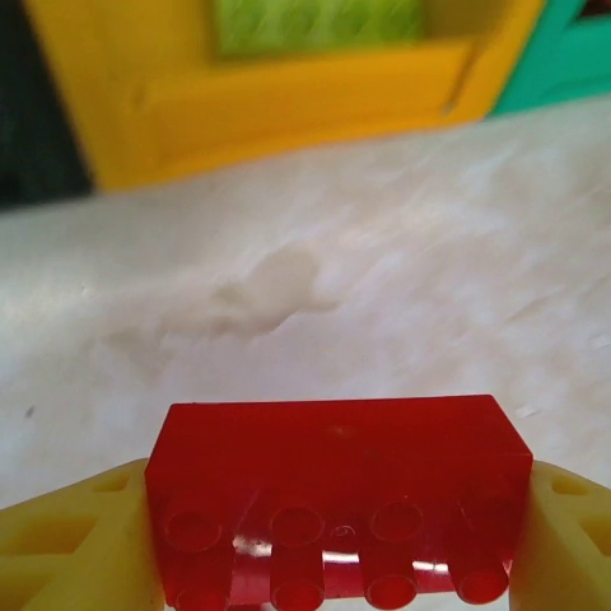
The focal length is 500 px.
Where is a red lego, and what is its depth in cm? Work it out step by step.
Location: (294, 505)
Opposite edges: (150, 511), (524, 500)
Apparent size = √((524 - 150)² + (511 - 500)²) = 374 px
True size ≈ 5.8 cm
Depth = focal length · true size / apparent size = 500 · 5.8 / 374 = 7.8 cm
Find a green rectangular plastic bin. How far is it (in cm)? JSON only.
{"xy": [577, 56], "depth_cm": 15.8}
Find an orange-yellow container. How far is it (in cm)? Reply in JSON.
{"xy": [161, 108], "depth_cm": 11.6}
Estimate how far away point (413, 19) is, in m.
0.159
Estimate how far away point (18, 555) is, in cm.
6.3
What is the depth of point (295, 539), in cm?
8.0
